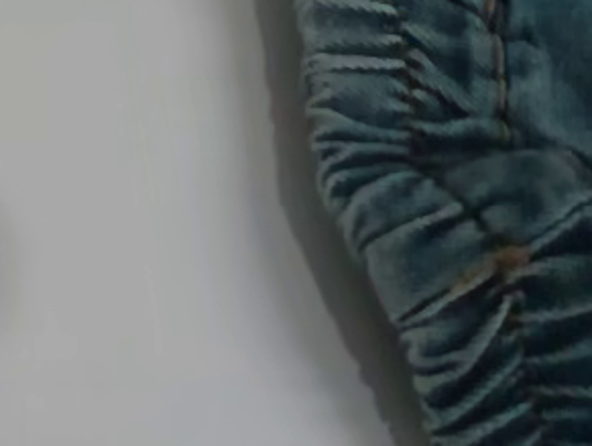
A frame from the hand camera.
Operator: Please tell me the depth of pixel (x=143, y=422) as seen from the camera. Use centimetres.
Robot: It's about 21.1 centimetres away.
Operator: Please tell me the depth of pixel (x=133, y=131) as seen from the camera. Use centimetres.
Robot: It's about 23.2 centimetres away.
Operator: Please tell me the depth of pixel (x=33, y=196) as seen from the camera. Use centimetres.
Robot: It's about 21.6 centimetres away.
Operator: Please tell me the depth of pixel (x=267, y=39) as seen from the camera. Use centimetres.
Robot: It's about 26.1 centimetres away.
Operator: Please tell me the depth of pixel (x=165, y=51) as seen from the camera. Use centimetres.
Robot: It's about 24.3 centimetres away.
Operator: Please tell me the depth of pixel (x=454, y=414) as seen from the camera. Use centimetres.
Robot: It's about 22.8 centimetres away.
